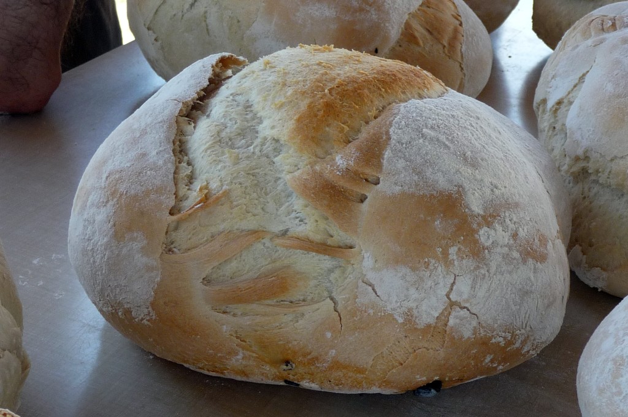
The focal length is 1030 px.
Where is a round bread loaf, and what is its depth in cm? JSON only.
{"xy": [325, 227], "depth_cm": 64.6}
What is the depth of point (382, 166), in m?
0.645
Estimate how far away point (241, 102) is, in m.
0.706
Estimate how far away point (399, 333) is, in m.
0.634
